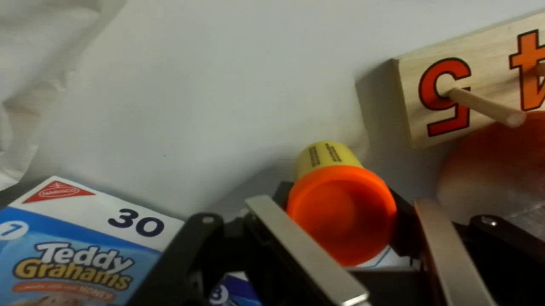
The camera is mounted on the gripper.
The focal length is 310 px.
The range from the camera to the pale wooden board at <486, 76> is 6.2 inches.
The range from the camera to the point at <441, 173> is 7.3 inches.
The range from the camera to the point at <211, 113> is 7.5 inches.
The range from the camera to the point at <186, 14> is 6.7 inches.
